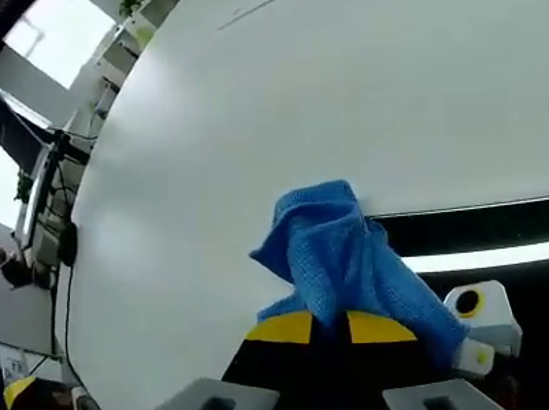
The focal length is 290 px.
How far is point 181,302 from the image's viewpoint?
0.693ft

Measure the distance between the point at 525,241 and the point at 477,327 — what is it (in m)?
0.04

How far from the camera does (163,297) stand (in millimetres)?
228

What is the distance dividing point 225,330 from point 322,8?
30.0 centimetres

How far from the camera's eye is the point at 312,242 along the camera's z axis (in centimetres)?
10.3

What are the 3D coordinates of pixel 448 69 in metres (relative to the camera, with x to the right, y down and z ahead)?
(0.105, -0.084, 0.139)

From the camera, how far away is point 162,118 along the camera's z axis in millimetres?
367

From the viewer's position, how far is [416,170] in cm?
13.5

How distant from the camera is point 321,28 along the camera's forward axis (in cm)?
22.8

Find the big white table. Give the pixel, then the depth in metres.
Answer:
(408, 56), 0.160 metres

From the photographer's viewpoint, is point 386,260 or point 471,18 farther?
point 471,18

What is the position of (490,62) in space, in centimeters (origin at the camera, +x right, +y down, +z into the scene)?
(12.9, -8.6, 12.1)

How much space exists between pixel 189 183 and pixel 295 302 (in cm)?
18.0

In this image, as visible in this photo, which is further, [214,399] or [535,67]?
[535,67]

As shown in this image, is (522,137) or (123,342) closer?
(522,137)

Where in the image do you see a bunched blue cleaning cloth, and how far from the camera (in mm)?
[337,261], 102 mm

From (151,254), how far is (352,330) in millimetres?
227

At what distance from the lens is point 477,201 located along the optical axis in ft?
0.36

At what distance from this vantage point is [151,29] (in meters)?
3.00
